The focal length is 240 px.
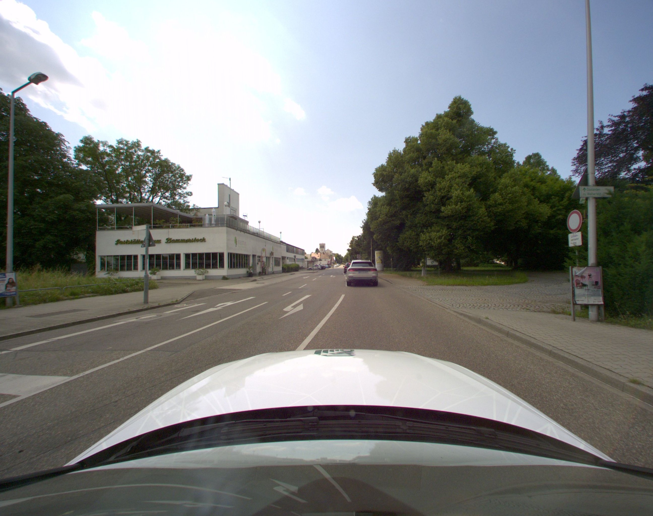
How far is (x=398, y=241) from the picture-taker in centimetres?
2580

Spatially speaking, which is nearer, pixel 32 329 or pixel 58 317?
pixel 32 329

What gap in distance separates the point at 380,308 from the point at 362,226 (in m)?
43.3

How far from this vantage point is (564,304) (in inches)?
321

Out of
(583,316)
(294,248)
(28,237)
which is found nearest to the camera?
(583,316)

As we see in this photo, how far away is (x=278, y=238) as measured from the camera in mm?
41345

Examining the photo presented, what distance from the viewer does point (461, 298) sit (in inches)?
378

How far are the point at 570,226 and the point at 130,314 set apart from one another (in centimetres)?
1405

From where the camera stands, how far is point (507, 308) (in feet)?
24.9

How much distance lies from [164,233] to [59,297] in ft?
44.5

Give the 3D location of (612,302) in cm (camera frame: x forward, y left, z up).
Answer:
(566, -652, -106)

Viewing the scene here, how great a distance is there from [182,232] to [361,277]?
1843 centimetres

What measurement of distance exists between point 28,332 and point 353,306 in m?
8.70

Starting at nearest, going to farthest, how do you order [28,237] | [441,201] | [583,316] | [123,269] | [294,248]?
[583,316] < [441,201] < [28,237] < [123,269] < [294,248]

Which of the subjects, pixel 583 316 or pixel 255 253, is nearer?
pixel 583 316

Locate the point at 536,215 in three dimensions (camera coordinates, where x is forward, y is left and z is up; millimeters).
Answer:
(20355, -17101, 3380)

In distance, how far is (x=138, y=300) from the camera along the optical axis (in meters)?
11.0

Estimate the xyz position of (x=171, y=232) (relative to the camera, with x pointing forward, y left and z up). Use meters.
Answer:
(23.22, 15.15, 2.29)

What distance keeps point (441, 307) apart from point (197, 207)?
4432 centimetres

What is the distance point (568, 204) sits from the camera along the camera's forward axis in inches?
956

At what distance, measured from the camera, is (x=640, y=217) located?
577 cm

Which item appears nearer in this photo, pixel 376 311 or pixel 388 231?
pixel 376 311

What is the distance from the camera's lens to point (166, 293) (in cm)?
1333
